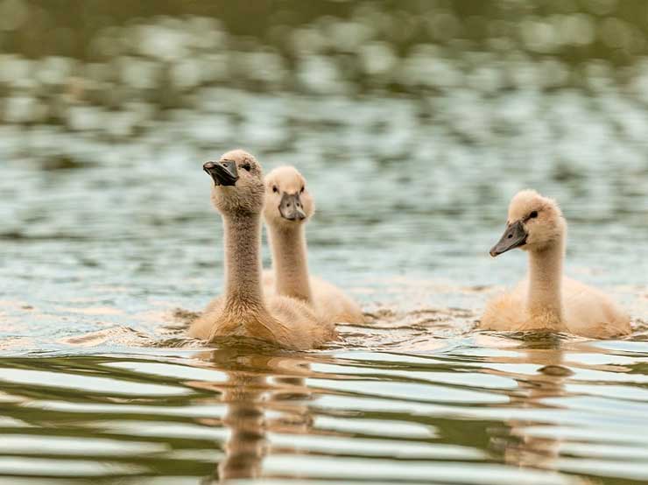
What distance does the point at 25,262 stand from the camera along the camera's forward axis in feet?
48.1

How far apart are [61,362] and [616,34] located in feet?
85.6

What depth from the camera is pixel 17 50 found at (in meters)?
30.3

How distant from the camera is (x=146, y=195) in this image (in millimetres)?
18047

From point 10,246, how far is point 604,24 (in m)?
22.9

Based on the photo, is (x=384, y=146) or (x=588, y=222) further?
(x=384, y=146)

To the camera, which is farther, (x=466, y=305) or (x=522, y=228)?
(x=466, y=305)

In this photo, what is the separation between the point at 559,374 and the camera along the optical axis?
30.9ft

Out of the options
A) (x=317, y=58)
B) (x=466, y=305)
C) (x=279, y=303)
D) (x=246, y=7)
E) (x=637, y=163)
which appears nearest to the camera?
(x=279, y=303)

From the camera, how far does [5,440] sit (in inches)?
286

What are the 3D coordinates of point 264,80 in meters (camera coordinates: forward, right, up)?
(27.11, -1.19, 3.21)

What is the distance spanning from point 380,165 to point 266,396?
12.0 metres

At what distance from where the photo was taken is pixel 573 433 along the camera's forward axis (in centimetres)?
755

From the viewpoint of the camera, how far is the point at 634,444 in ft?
24.1

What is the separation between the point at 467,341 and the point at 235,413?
352 centimetres

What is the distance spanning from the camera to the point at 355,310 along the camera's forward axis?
41.7 feet

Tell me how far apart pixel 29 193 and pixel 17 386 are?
31.6 ft

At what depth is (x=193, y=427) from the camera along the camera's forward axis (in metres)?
7.49

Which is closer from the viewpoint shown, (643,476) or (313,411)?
(643,476)

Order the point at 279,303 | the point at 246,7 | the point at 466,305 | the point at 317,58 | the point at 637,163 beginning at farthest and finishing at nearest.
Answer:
the point at 246,7 > the point at 317,58 > the point at 637,163 > the point at 466,305 > the point at 279,303

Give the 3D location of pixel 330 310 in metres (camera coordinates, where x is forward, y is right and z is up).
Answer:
(12.48, 0.06, -0.62)

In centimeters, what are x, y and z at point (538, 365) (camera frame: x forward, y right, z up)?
(980, 154, -88)

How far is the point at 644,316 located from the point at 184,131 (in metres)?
10.8
